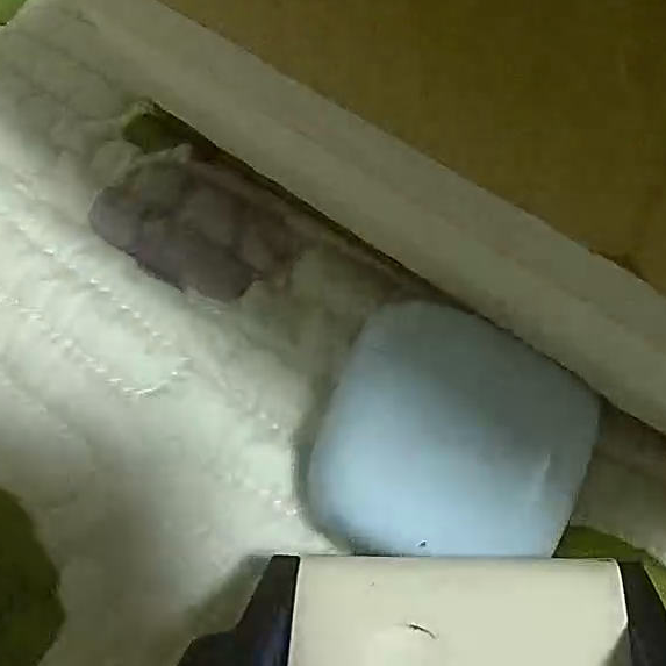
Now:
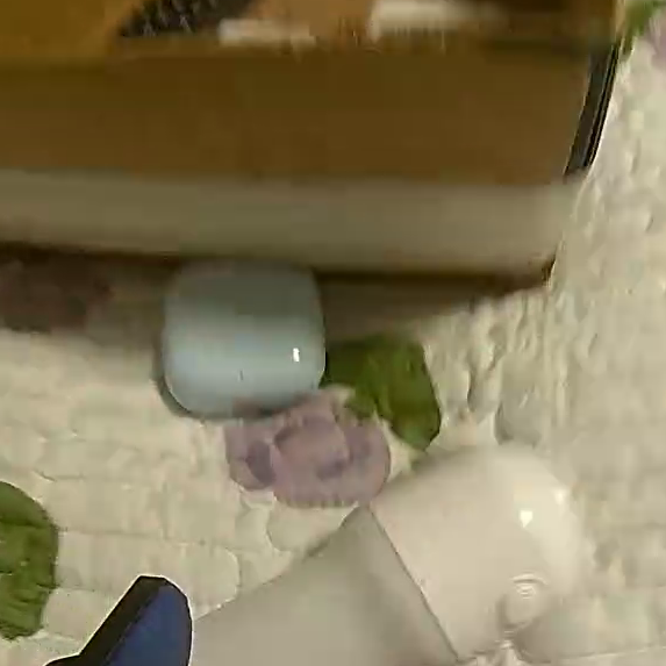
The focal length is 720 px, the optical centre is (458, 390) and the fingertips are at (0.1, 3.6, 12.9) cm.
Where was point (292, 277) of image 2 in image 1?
[569, 393]
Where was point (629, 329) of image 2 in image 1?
out of view
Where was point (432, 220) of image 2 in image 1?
out of view
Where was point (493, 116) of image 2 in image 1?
out of view
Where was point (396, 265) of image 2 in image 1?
out of view
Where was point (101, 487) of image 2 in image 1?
[133, 581]
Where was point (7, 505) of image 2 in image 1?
[8, 533]
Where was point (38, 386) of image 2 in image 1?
[125, 371]
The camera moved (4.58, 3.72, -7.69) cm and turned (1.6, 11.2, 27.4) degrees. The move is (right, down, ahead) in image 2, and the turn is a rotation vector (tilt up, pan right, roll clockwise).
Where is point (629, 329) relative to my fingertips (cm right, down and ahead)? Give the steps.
Same point in image 1: out of view, so can't triangulate
Depth ≈ 20.4 cm
Right of the camera ≈ 5.0 cm
Down from the camera ≈ -1.8 cm
From the fingertips = (right, down, depth) - fingertips = (5.0, -1.8, 20.4) - (0.1, 3.6, 12.9) = (4.9, -5.4, 7.5) cm
Between the fingers? no
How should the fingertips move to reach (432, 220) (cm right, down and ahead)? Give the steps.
Same point in image 1: out of view, so can't triangulate
Depth ≈ 18.7 cm
Right of the camera = (x - centre x) × depth / focal length = (432 - 458) × 18.7 / 720 = -0.7 cm
Down from the camera = (y - centre y) × depth / focal length = (220 - 390) × 18.7 / 720 = -4.4 cm
From the fingertips = (right, down, depth) - fingertips = (-0.7, -4.4, 18.7) - (0.1, 3.6, 12.9) = (-0.8, -8.0, 5.8) cm
Between the fingers? no
